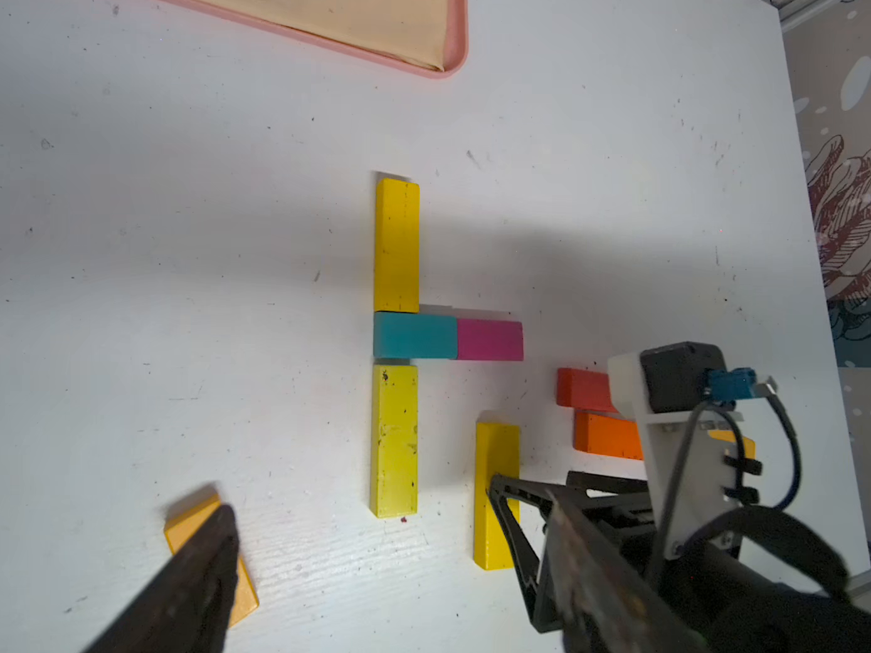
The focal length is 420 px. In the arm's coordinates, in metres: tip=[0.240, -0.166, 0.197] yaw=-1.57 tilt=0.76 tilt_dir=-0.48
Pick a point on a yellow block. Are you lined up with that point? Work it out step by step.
Yellow block: pixel (393, 428)
Going straight down, the gripper lands at: (267, 424)
Error right in the picture ≈ 0.078 m
Error up in the picture ≈ -0.005 m
Picture right, in the arm's axes = (cos(yaw), sin(yaw)) = (cos(-1.57), sin(-1.57)) = (0.001, -1.000)
Picture up, in the arm's axes = (-sin(yaw), cos(yaw)) = (1.000, 0.001)
Move = error right × picture right + error up × picture up = 0.078 × (0.001, -1.000) + (-0.005) × (1.000, 0.001) = (-0.005, -0.078) m
Target = tip + move = (0.240, -0.166) + (-0.005, -0.078) = (0.235, -0.244) m
Length of the move = √((-0.005)² + (-0.078)²) = 0.078 m
Lined up (within 0.02 m)? 0.078 ≥ 0.02, so no
